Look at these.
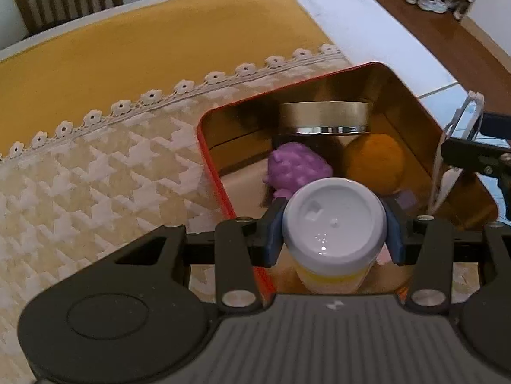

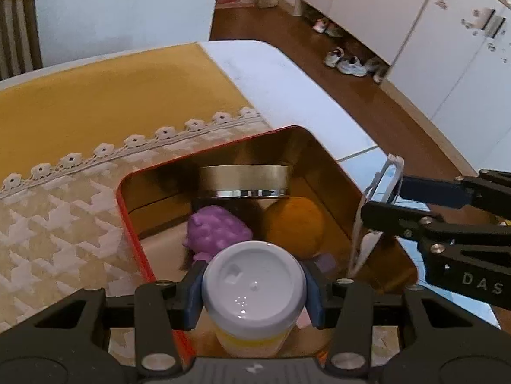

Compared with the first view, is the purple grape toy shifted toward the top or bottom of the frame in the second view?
Bottom.
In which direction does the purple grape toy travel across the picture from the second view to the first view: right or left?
Right.
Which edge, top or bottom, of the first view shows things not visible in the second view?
Bottom.
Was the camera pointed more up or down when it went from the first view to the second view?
Up.
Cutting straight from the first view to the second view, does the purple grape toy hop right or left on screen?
Left.
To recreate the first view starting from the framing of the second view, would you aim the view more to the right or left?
Left.
